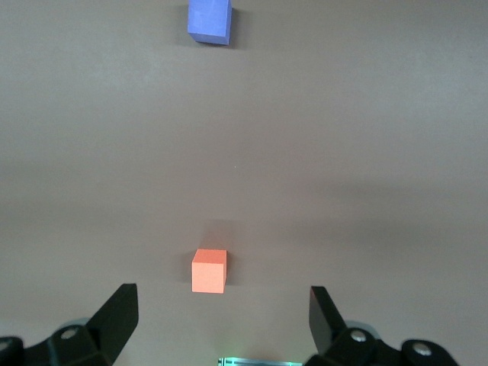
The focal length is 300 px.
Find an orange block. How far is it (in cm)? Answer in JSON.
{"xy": [209, 271], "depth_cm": 56.1}
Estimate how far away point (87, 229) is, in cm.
60.3
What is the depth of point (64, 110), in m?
0.54
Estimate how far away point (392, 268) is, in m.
0.61
